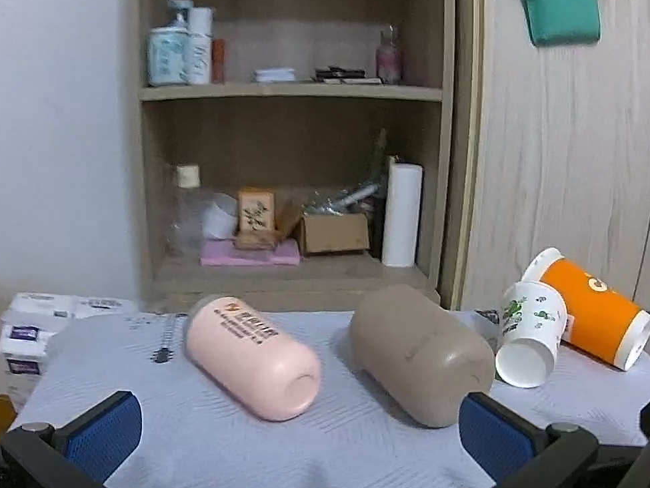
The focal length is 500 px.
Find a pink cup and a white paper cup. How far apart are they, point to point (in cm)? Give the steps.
Pink cup: at (252, 356), depth ≈ 34.1 cm
White paper cup: at (532, 338), depth ≈ 36.9 cm
Difference in the image plane ≈ 22.1 cm
Depth difference = 36.9 - 34.1 = 2.8 cm
Total distance = sqrt(difference in the image plane^2 + depth difference^2) = sqrt(22.1^2 + 2.8^2) = 22.3 cm
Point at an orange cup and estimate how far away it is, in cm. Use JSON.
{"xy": [596, 312], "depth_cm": 41.3}
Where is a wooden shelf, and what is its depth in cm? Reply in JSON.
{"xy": [289, 91], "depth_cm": 70.7}
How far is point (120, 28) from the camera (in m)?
0.956
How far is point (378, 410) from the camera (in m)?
0.366
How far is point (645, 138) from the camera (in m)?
0.684
